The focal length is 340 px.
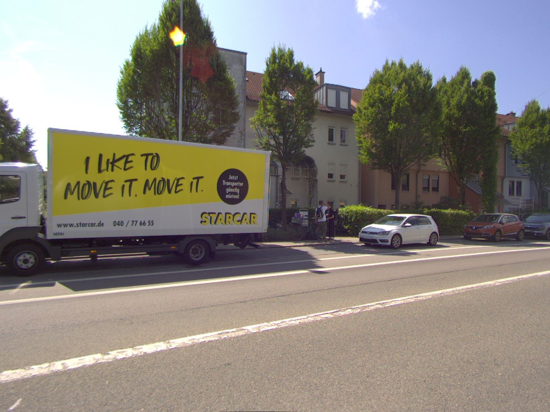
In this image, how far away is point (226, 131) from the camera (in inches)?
630

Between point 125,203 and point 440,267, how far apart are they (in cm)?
829

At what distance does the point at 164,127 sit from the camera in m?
13.7

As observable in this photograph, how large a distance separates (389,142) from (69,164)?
18373 millimetres

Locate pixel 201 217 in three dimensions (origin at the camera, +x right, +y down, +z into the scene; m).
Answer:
(-2.17, 0.32, 9.86)

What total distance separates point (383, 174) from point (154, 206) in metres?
23.7

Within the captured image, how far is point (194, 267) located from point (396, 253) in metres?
7.15

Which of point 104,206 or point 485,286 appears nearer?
point 485,286

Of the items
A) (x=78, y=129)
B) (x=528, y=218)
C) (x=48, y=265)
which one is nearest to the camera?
(x=78, y=129)

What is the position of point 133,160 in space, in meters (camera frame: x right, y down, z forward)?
(-3.70, -1.14, 8.71)

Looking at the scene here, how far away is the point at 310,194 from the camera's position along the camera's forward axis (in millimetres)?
25448

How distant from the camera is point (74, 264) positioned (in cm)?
899

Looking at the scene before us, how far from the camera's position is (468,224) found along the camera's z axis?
19.9m

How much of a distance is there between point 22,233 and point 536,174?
36730 mm

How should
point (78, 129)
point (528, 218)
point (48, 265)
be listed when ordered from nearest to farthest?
point (78, 129) → point (48, 265) → point (528, 218)

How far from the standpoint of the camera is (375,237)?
48.7ft

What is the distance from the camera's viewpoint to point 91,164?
27.0 feet

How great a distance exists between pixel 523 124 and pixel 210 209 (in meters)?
32.8

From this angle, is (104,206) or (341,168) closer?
(104,206)

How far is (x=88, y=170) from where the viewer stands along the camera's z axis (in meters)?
8.20

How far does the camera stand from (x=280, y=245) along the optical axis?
1410 centimetres

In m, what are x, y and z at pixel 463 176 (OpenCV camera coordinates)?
(14.37, -2.12, 26.48)

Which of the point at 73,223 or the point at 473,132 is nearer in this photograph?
the point at 73,223
